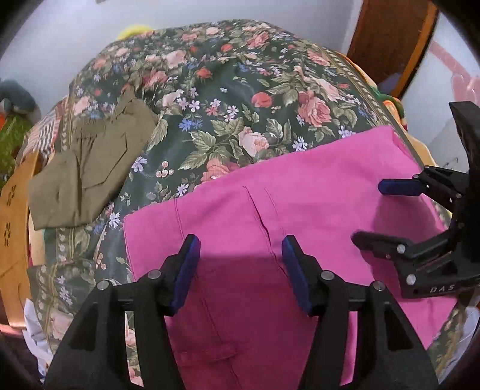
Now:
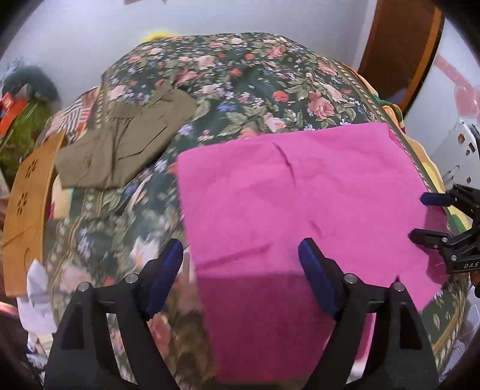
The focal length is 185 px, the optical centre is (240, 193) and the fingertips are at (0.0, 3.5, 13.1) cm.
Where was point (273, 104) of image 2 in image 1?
[252, 112]
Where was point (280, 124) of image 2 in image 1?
[261, 143]
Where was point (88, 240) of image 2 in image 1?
[67, 289]
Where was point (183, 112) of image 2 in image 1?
[142, 131]
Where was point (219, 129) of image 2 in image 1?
[181, 159]
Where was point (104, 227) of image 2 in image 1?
[79, 272]
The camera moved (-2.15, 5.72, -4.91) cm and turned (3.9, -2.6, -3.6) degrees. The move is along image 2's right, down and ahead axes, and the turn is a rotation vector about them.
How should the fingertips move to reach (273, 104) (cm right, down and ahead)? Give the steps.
Match in image 1: (252, 112)
Lens distortion: too large to triangulate
Depth ~ 25.3 cm
Right of the camera ~ 4.9 cm
Down from the camera ~ -13.4 cm
Offset = (right, down, depth) - fingertips = (4.9, -13.4, 25.3) - (0.0, 3.5, 13.1) = (4.9, -16.9, 12.2) cm
Between the fingers? no
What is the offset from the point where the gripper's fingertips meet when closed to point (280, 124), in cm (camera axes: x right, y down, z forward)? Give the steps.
Match in image 1: (261, 143)
Lens distortion: too large to triangulate
Depth ~ 23.5 cm
Right of the camera ~ 5.3 cm
Down from the camera ~ -9.3 cm
Offset = (right, down, depth) - fingertips = (5.3, -9.3, 23.5) - (0.0, 3.5, 13.1) = (5.3, -12.8, 10.4) cm
Between the fingers? no
